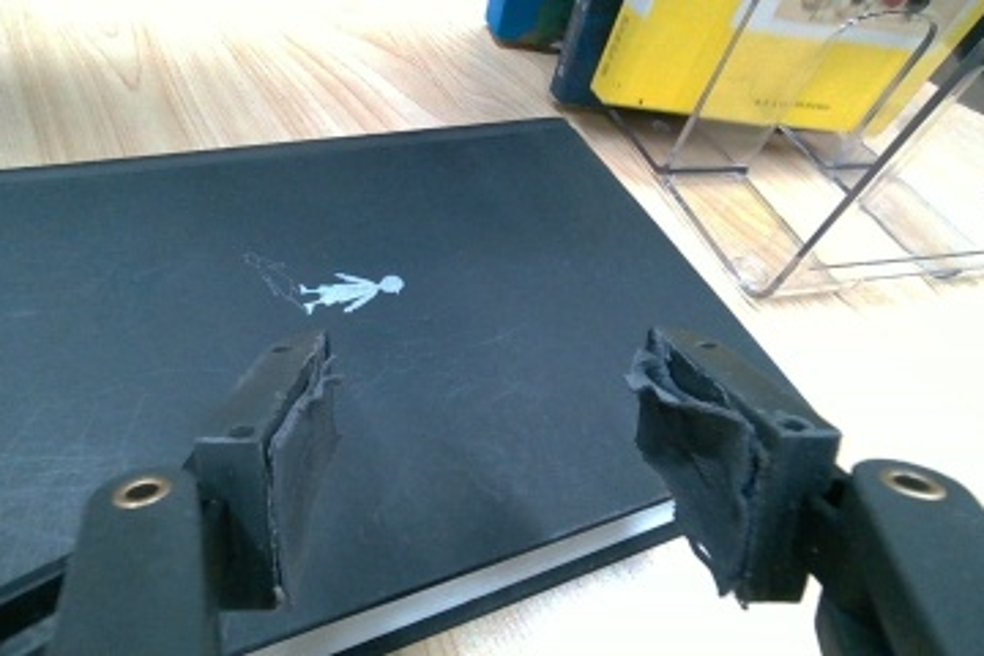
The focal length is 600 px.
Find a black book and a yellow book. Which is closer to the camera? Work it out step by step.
Black book: pixel (83, 293), depth ≈ 14.4 cm
Yellow book: pixel (807, 75), depth ≈ 25.3 cm
Comparison: 14.4 < 25.3
Closer to the camera: black book
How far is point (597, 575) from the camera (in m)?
0.156
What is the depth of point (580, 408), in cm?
14.4
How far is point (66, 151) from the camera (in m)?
0.230
